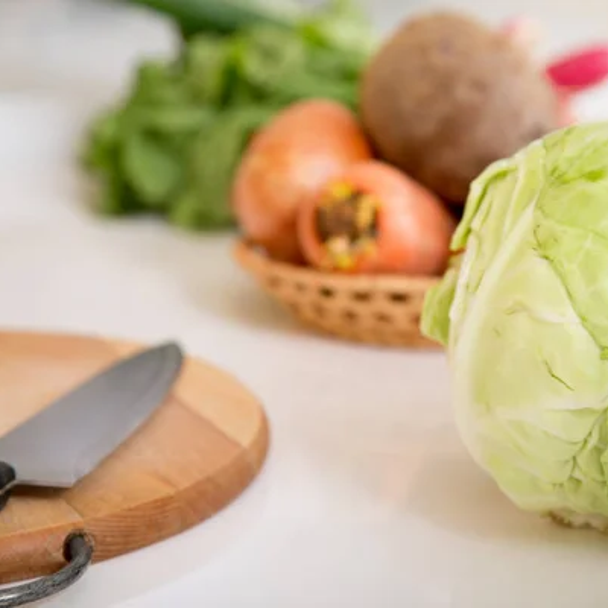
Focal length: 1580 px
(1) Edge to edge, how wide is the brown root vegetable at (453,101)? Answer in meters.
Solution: 0.12 meters
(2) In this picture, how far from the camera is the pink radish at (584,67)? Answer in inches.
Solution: 41 inches
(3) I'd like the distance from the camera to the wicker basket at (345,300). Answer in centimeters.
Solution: 90 centimeters
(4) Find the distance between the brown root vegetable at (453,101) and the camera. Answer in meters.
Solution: 0.92 meters
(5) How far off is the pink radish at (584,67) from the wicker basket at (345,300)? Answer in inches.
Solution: 10 inches
